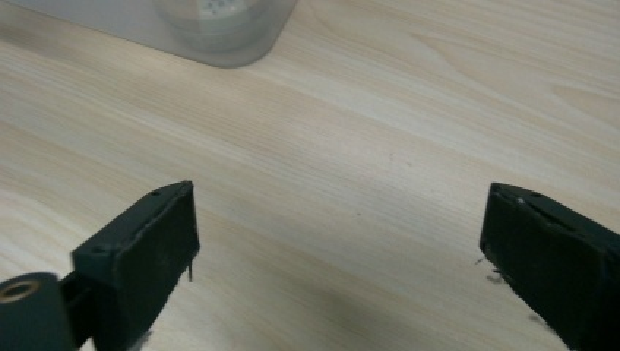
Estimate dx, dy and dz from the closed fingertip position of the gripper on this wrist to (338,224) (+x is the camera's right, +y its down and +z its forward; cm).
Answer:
(0.5, 1.4, 3.7)

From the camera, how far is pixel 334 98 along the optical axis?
176 mm

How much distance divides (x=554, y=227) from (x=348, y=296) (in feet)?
0.288

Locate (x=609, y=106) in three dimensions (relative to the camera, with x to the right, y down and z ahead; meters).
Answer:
(0.170, -0.040, 0.178)

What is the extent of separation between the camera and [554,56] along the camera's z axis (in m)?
0.191

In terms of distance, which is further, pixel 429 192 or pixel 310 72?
pixel 310 72

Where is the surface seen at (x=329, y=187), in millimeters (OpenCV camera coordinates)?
(10, 6, 156)

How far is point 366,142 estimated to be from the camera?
0.544 ft

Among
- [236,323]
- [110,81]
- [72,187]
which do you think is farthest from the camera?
[110,81]

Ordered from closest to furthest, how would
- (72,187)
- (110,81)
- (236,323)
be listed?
(236,323), (72,187), (110,81)

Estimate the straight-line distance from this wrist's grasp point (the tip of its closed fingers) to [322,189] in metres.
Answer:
0.043

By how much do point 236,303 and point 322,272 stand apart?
0.039 m

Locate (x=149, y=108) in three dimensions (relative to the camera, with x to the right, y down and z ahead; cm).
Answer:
(-8.6, -3.6, 17.0)

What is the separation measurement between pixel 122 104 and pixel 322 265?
0.447 ft

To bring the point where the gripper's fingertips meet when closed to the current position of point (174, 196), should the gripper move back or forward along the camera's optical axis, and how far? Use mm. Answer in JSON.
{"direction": "back", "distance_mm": 33}

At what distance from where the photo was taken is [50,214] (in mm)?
147

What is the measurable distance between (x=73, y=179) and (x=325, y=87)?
0.137m

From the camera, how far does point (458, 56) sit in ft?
0.622

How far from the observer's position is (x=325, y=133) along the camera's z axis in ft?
0.548

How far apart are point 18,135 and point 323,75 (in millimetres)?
164

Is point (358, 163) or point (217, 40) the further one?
point (217, 40)

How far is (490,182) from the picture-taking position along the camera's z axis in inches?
6.27

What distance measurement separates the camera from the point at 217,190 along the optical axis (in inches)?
6.06

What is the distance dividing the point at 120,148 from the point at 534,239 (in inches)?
6.89

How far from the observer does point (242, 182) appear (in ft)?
0.511

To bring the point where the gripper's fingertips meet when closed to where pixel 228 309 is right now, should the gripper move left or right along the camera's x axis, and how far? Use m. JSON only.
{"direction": "left", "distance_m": 0.043}
